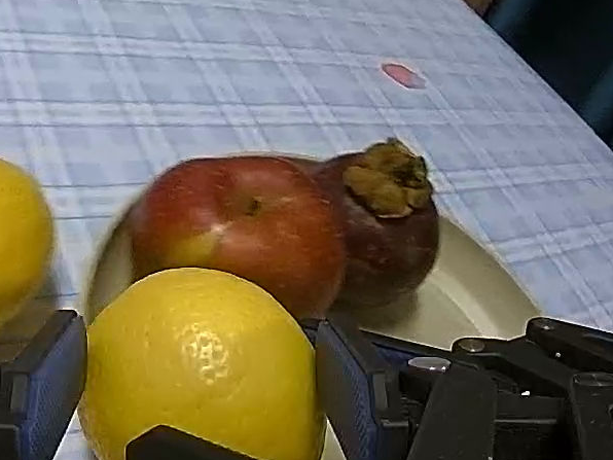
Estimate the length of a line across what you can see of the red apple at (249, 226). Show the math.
Actual size ≈ 6.2 cm
Edges: (141, 199), (345, 250)
Size in pixels = sqrt((345 - 141)^2 + (250 - 199)^2) = 210 px
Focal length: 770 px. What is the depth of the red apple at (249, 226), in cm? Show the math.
Depth = focal length * actual size / size in pixels = 770 * 6.2 / 210 = 22.7 cm
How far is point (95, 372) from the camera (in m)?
0.143
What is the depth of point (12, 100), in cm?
30.2
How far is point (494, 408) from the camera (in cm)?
8.7
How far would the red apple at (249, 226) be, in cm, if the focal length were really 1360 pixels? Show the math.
Depth = focal length * actual size / size in pixels = 1360 * 6.2 / 210 = 40.2 cm
